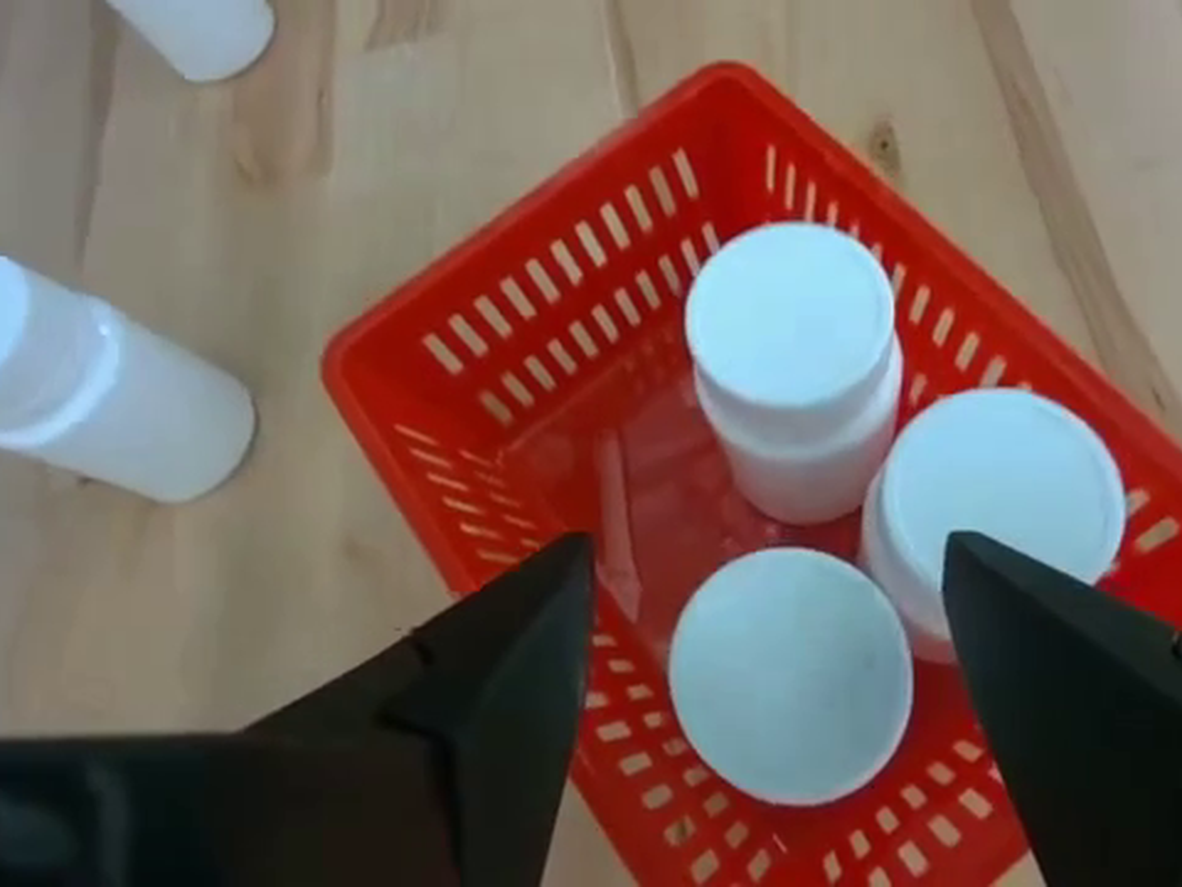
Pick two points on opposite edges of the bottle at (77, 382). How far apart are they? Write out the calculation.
Physical size ≈ 3.8 cm
Endpoints: (43, 459), (110, 309)
Apparent size = √((110 − 43)² + (459 − 309)²) = 164 px
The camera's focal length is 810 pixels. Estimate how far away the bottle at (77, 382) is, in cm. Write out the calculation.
Distance = focal length × physical size / apparent size = 810 × 3.8 / 164 = 18.8 cm
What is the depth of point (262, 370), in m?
0.236
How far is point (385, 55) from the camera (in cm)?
27.2
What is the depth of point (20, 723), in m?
0.209
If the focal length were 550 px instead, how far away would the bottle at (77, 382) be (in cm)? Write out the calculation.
Distance = focal length × physical size / apparent size = 550 × 3.8 / 164 = 12.7 cm
